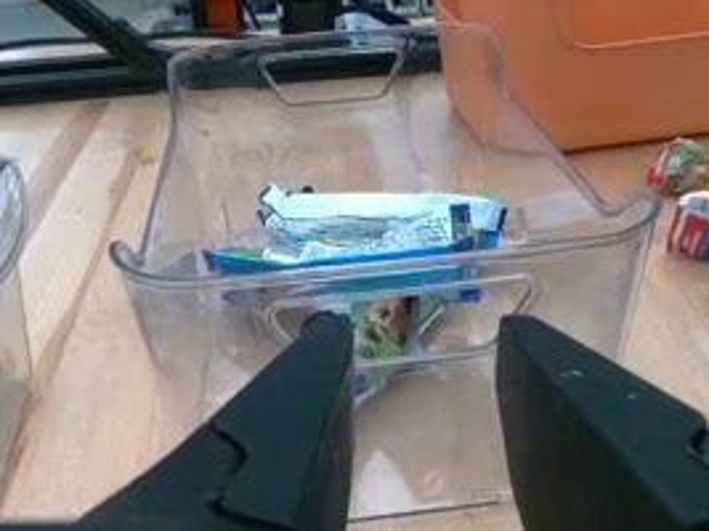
Give the depth of the orange bin at column 659, row 11 relative to the camera.
1: 471mm
2: 665mm
3: 940mm
2
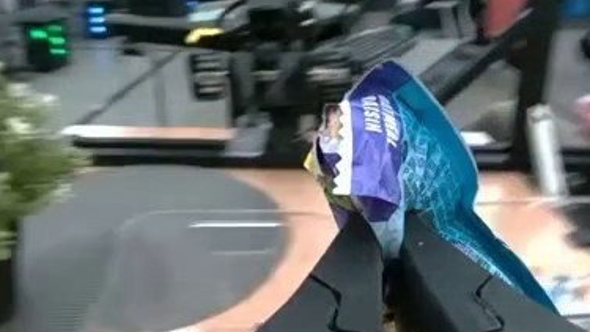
Give the depth of the spot at pixel column 524, row 134 relative to the camera.
1: 1354mm
2: 2439mm
3: 752mm
4: 4391mm
3
